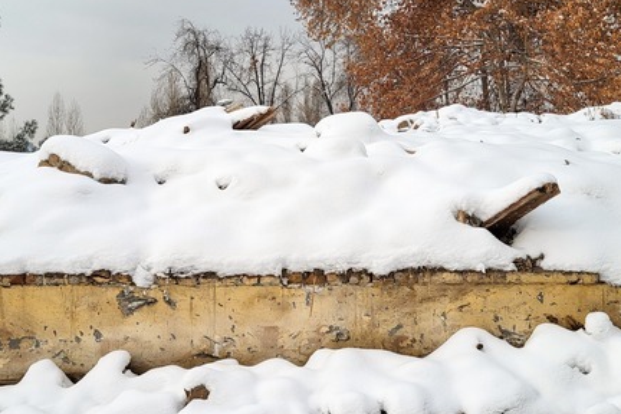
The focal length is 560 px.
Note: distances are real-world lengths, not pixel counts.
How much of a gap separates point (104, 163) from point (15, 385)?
1.68 meters

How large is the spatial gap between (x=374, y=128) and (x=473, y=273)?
191 cm

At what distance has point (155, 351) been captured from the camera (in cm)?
377

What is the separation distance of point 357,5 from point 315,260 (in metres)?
12.6

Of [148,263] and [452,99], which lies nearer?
[148,263]

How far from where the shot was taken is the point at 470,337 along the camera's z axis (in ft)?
12.0

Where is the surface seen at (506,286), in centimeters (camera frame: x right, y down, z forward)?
(130, 52, 376)

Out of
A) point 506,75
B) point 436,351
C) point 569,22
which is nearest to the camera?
point 436,351

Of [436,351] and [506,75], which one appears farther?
[506,75]

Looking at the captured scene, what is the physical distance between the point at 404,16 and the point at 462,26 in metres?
1.83

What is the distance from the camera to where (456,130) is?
23.0 ft

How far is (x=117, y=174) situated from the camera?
4.37 metres

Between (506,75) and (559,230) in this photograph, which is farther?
(506,75)

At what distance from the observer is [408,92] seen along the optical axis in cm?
1383

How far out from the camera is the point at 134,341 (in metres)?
3.77

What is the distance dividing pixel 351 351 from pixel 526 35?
1117 centimetres

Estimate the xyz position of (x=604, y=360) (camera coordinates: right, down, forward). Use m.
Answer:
(1.79, 0.93, 3.48)

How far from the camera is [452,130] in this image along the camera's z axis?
710cm

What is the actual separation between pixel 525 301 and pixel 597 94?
9.38m

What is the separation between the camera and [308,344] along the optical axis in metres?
3.78

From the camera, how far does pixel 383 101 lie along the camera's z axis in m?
14.2

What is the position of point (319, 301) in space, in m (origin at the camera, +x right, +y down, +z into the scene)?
(0.06, 0.63, 3.78)

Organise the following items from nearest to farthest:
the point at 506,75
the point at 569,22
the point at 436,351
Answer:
the point at 436,351 → the point at 569,22 → the point at 506,75
